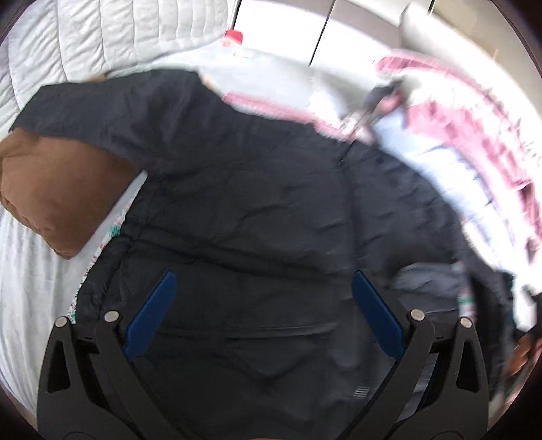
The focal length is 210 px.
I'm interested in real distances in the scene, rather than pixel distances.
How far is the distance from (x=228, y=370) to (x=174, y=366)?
4.5 centimetres

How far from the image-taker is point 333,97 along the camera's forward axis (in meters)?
0.70

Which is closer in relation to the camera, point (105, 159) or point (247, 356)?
point (247, 356)

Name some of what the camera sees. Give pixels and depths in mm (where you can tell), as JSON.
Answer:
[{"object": "brown garment", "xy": [58, 193]}, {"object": "black quilted jacket", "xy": [257, 210], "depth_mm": 239}]

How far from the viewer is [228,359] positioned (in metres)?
0.14

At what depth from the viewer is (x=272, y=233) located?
22.6 cm

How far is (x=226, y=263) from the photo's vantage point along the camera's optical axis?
0.19m

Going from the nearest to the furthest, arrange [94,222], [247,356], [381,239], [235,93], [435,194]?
[247,356]
[94,222]
[381,239]
[435,194]
[235,93]

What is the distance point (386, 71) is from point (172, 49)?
0.78 meters

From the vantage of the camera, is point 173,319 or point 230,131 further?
point 230,131

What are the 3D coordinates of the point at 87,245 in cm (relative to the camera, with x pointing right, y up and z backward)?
(-21.4, -3.8, -18.4)

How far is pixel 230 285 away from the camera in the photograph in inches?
7.06

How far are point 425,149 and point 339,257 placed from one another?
0.41 metres

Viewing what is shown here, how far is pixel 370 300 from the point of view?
85 millimetres

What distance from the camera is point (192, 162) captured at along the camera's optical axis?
0.838ft

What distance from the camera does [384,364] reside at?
160mm

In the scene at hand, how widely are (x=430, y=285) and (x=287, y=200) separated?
9.61 inches

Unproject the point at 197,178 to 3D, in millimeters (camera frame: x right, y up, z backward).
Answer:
(-81, 45, -247)
